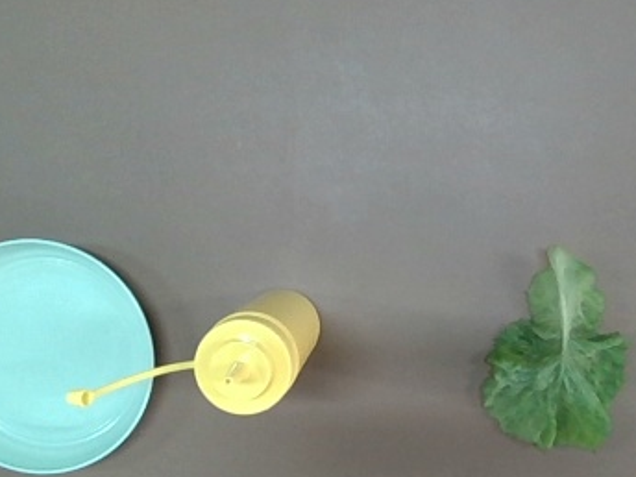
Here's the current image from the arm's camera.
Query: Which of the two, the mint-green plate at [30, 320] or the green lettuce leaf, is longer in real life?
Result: The mint-green plate.
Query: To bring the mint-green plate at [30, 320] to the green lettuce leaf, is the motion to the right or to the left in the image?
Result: Right.
